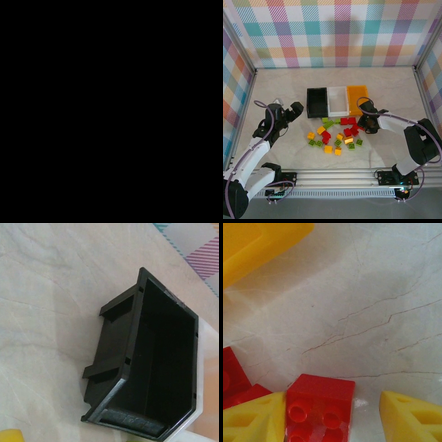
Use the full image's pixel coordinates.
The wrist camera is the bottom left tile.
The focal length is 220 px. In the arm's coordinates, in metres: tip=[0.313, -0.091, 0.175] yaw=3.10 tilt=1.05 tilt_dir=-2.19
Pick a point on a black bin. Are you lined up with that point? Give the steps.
Black bin: pixel (152, 355)
Spot straight below the gripper: (13, 440)
Offset right in the image: about 0.182 m
Offset up in the image: about 0.126 m
Image right, in the arm's axes = (cos(yaw), sin(yaw)) = (cos(3.10), sin(3.10)) = (-0.999, 0.042)
Image up, in the arm's axes = (-sin(yaw), cos(yaw)) = (-0.042, -0.999)
Move = offset right * image right + offset up * image up = 0.182 * (-0.999, 0.042) + 0.126 * (-0.042, -0.999) = (-0.187, -0.118) m
Goal = tip + move = (0.313, -0.091) + (-0.187, -0.118) = (0.126, -0.209) m
Length of the move = sqrt((-0.187)^2 + (-0.118)^2) = 0.221 m
Lined up (within 0.02 m)? 0.221 >= 0.02, so no
